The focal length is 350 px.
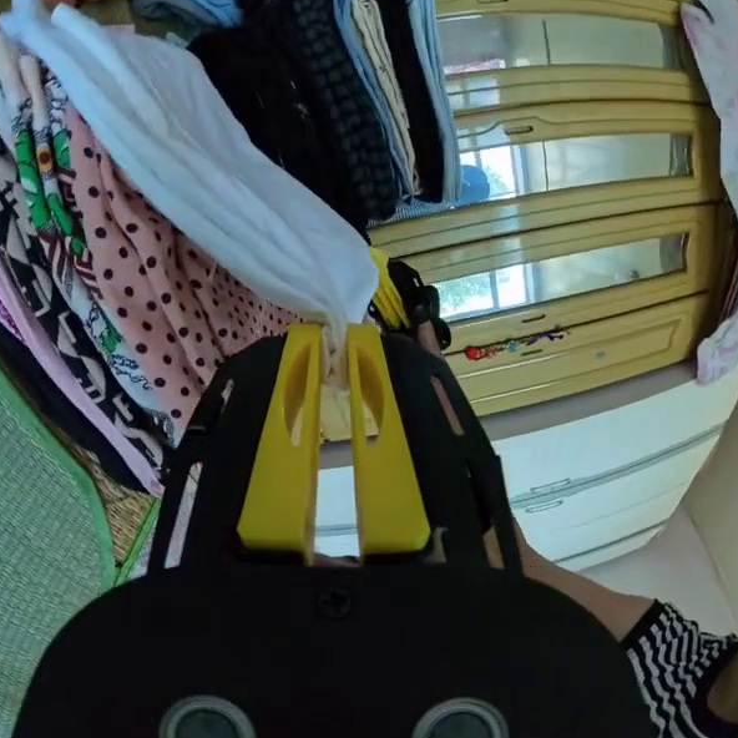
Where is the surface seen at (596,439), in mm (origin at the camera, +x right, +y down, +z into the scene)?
(1143, 367, 1551)

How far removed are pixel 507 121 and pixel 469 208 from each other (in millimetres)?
312

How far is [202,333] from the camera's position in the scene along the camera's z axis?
233 millimetres

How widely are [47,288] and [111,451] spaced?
6.29 inches

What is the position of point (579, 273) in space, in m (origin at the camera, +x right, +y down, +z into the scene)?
(0.816, -0.348, 1.190)

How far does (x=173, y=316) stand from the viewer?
0.209 m

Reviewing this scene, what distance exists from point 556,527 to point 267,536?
2501 mm

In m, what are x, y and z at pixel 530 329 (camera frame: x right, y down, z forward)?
(0.643, -0.146, 1.313)

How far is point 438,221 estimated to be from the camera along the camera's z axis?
107.4 cm

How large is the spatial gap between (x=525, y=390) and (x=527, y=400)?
7.6 centimetres

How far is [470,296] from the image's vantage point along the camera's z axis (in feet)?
4.106

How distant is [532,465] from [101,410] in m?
1.820

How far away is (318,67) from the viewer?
43.7 cm

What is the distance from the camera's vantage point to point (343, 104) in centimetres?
48.2

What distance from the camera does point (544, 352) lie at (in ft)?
4.504

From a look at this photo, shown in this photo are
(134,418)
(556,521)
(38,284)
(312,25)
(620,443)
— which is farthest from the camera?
(556,521)

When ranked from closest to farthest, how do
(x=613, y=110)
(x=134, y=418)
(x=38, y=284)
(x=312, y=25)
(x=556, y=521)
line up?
(x=38, y=284)
(x=134, y=418)
(x=312, y=25)
(x=613, y=110)
(x=556, y=521)

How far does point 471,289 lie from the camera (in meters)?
1.237

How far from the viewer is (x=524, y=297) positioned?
49.42 inches

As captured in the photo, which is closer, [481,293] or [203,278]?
[203,278]

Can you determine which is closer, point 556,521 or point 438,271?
point 438,271

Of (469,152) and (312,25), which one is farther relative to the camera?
(469,152)

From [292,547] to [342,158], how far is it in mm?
621
